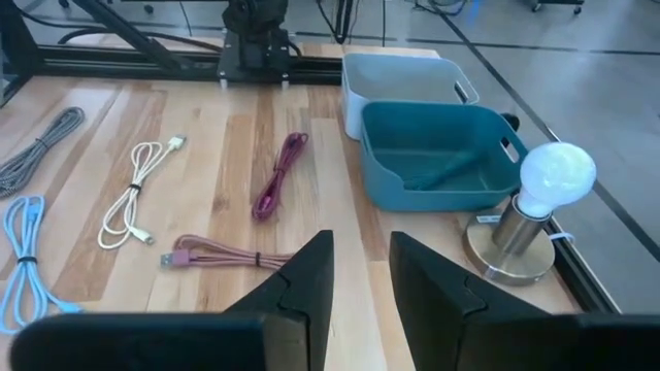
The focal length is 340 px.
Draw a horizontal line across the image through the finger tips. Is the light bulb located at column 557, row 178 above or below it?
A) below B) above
B
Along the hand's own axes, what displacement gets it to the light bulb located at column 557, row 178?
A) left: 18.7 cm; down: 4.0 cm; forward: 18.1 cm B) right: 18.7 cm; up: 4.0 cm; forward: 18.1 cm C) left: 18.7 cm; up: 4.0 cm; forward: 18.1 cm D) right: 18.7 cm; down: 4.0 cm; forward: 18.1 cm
D
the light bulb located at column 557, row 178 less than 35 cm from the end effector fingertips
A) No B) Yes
B
